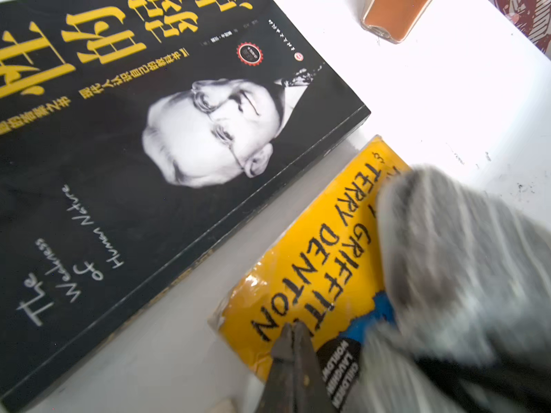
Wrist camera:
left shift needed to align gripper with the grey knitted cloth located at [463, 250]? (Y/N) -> N
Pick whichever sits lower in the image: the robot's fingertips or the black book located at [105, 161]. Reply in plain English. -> The robot's fingertips are lower in the image.
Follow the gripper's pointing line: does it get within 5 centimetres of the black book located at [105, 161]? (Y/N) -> N
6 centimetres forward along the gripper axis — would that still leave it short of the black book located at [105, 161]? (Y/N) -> N
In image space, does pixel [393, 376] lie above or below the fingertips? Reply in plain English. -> Pixel [393, 376] appears below the fingertips in the shot.
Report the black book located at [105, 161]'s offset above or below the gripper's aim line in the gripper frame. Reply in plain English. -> The up/down offset of the black book located at [105, 161] from the tool axis, in the end effector's frame, is 5.9 centimetres up.
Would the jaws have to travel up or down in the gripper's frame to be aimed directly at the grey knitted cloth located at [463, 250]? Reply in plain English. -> In the end effector's frame, the vertical direction toward the grey knitted cloth located at [463, 250] is up.
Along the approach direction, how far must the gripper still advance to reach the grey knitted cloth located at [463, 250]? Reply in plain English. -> The forward distance from the fingertips along the gripper's axis to the grey knitted cloth located at [463, 250] is 0.6 centimetres.
